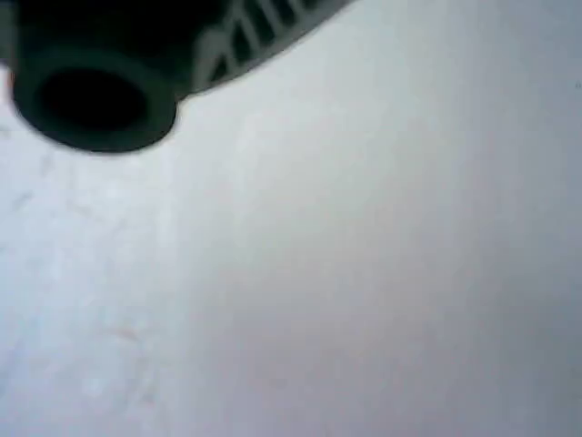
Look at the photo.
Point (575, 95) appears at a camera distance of 0.218 m.
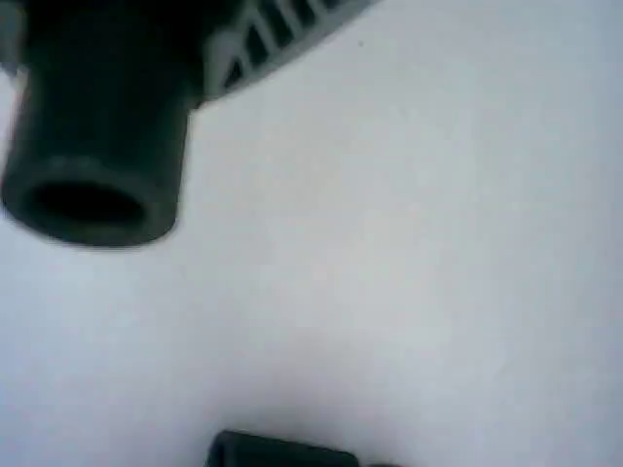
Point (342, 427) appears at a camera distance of 0.217 m.
